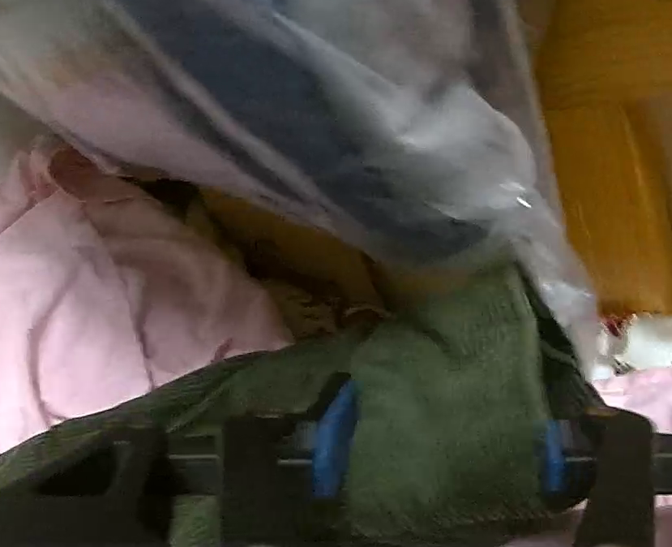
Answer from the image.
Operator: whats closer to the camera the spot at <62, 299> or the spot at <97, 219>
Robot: The spot at <62, 299>.
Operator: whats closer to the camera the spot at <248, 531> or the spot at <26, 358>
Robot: The spot at <248, 531>.
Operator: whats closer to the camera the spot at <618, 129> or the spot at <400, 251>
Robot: The spot at <400, 251>.
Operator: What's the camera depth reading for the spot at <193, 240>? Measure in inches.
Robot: Around 13.7 inches.
